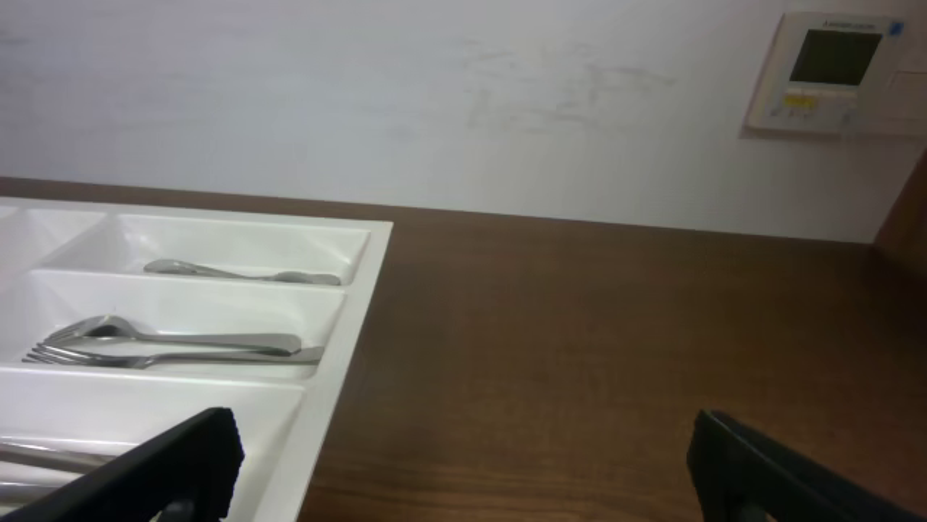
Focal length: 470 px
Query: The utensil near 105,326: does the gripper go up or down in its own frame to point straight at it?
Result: down
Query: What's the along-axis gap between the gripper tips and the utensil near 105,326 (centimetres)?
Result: 22.3 centimeters
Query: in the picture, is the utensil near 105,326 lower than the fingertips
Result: no
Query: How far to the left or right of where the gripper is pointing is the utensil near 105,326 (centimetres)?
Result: 26.7 centimeters left
